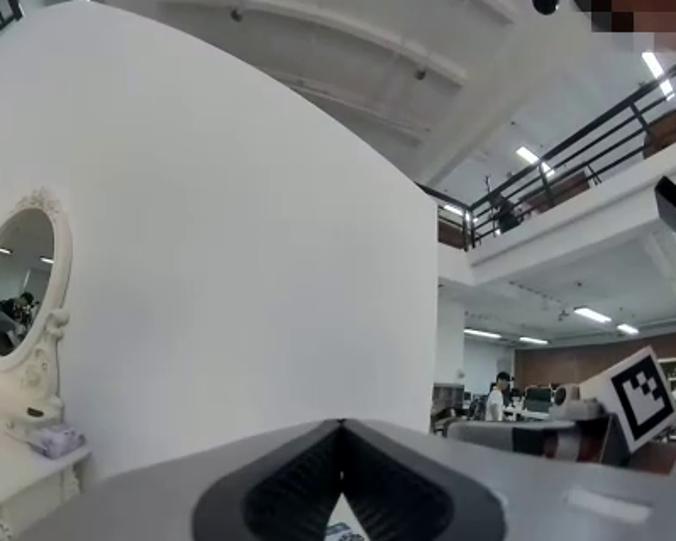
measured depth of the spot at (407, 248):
1.12 m
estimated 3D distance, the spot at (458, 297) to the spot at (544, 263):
2.08 m
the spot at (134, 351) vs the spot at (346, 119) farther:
the spot at (346, 119)
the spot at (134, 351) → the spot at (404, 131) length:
5.76 m
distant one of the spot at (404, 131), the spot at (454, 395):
the spot at (404, 131)
